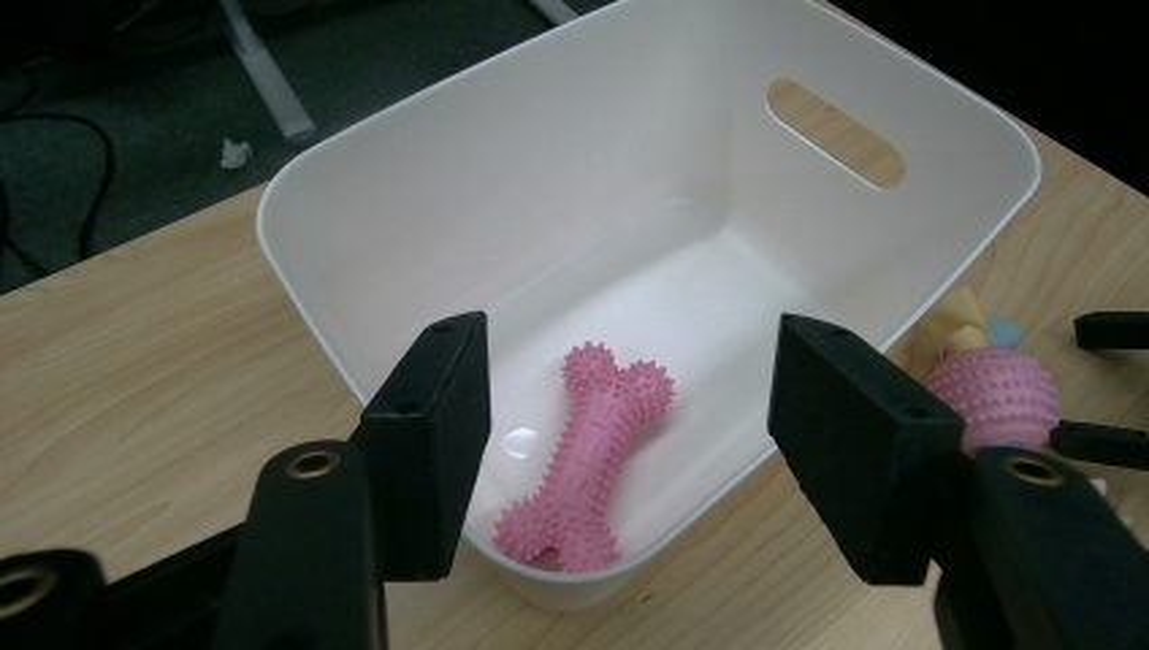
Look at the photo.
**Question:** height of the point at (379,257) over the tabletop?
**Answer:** approximately 9cm

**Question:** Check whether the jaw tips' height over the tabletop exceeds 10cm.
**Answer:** yes

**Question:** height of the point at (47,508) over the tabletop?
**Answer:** approximately 0cm

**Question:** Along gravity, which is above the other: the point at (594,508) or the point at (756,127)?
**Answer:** the point at (756,127)

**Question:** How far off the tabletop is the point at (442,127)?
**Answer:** approximately 13cm

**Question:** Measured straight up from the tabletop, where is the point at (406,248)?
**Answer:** approximately 8cm

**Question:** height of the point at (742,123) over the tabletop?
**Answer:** approximately 8cm

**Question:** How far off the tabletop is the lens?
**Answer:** approximately 30cm

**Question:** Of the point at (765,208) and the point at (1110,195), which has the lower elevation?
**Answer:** the point at (1110,195)

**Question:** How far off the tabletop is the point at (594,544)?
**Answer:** approximately 3cm

